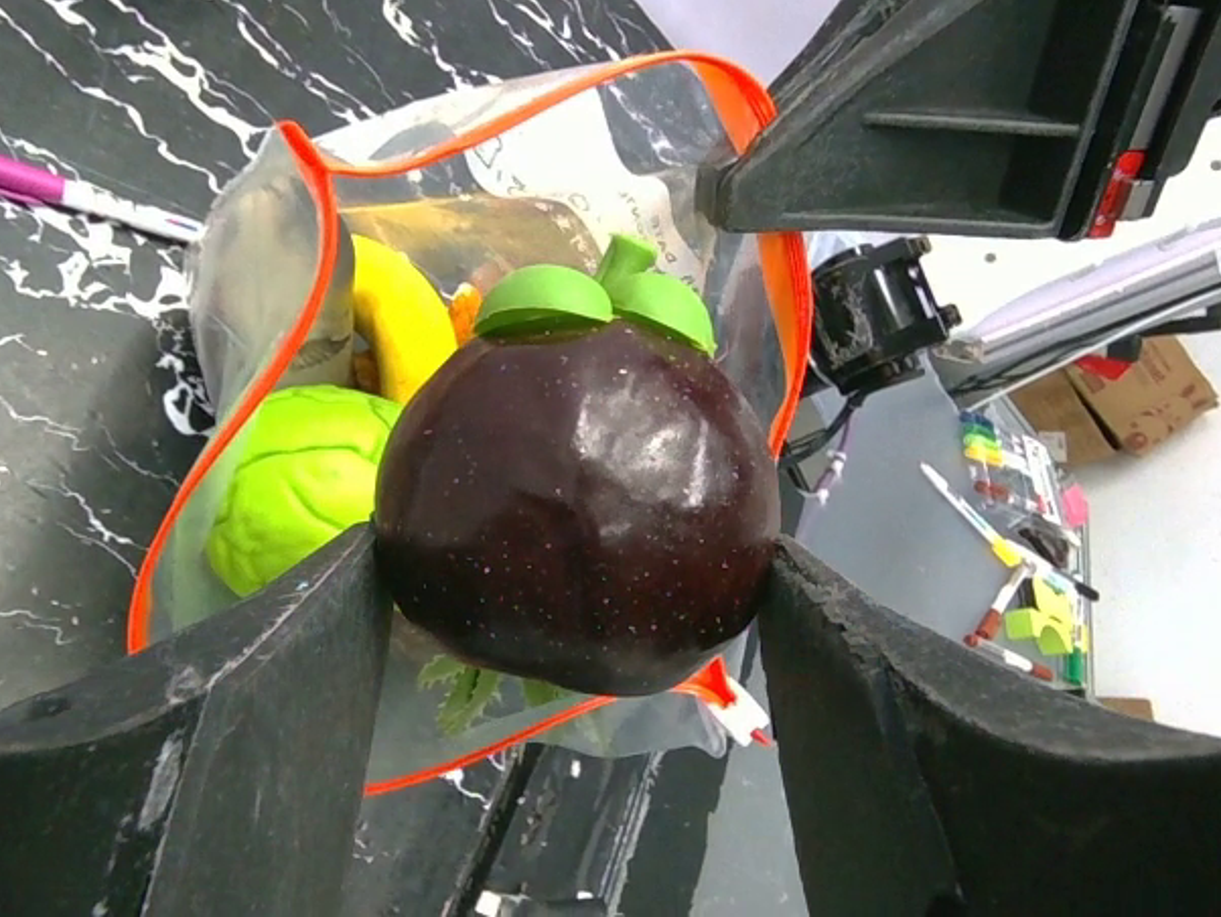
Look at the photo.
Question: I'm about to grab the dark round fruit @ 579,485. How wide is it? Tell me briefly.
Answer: Somewhere near 57 mm.

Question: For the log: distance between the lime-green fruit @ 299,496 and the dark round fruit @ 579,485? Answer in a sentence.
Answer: It's about 120 mm.

